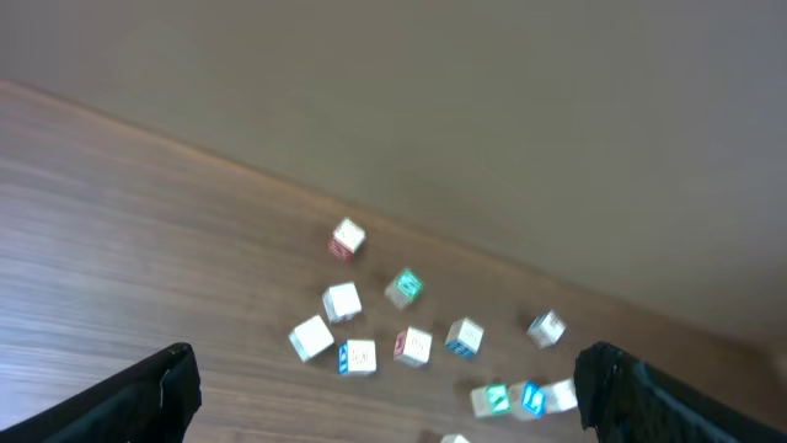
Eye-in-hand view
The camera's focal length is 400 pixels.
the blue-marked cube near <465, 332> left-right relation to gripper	Right.
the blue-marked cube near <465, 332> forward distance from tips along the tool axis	0.297 metres.
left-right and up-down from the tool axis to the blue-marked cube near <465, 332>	Right 0.084 metres, down 0.253 metres.
